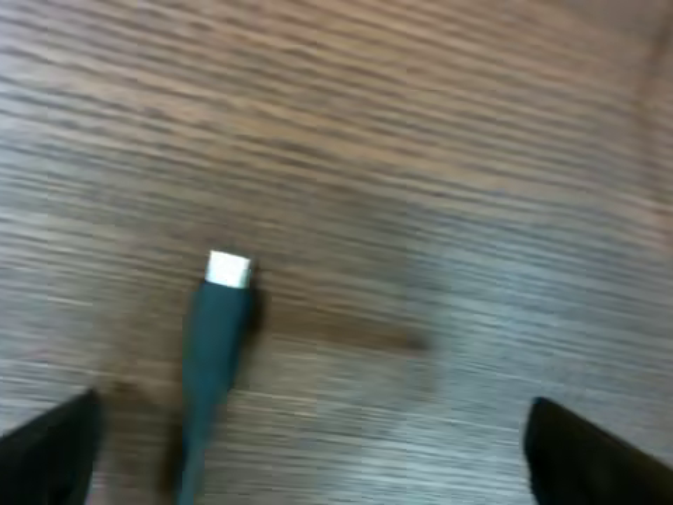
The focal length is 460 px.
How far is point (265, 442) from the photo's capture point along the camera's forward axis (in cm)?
10.7

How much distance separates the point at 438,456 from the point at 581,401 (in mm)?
44

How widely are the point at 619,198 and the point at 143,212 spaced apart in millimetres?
119

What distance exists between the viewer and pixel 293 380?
0.349ft

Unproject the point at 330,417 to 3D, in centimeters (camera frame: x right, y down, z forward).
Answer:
(-0.2, 4.0, 11.0)

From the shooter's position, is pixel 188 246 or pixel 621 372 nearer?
pixel 188 246

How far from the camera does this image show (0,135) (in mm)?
84

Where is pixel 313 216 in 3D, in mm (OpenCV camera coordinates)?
(-5, -8, 103)

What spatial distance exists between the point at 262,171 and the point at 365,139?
0.080 ft

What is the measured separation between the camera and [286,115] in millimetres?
98

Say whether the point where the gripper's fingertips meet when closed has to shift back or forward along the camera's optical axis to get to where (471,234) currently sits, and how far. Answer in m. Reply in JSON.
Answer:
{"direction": "forward", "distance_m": 0.019}

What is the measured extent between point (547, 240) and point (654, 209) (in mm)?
34

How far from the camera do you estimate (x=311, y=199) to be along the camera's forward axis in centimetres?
10.2

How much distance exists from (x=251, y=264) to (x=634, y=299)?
105mm

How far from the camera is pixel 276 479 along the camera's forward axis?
0.109 meters

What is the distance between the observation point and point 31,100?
85 mm

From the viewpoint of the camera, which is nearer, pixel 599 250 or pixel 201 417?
pixel 201 417

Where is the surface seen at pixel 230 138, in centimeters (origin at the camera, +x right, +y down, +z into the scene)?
(-2.3, -2.4, 9.6)

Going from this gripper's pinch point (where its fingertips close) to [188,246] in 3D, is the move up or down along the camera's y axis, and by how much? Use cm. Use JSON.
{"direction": "up", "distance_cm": 3.6}

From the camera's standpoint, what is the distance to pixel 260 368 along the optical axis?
104 millimetres

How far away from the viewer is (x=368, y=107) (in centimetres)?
10.3

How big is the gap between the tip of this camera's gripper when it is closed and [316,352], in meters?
0.016

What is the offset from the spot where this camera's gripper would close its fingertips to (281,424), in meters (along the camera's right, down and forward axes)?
(-0.008, 0.006, 0.012)

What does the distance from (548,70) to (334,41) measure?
0.054 meters

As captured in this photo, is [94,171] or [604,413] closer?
[94,171]
